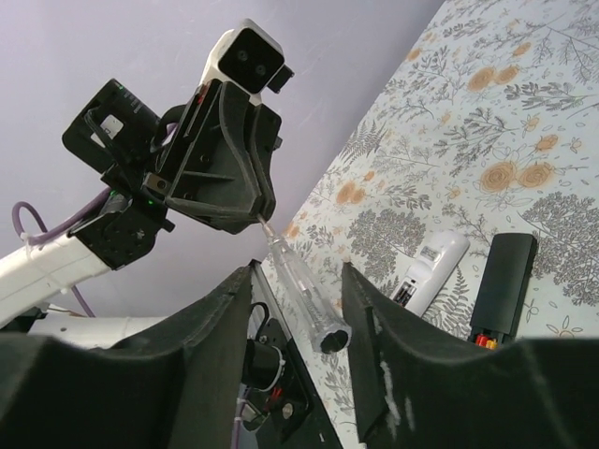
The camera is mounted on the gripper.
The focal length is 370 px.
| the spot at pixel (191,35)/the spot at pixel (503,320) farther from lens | the spot at pixel (191,35) |
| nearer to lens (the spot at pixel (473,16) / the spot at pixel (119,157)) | the spot at pixel (119,157) |
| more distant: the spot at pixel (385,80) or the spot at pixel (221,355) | the spot at pixel (385,80) |
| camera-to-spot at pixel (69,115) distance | 59.6 cm |
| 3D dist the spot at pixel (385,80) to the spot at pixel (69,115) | 58.6 cm |
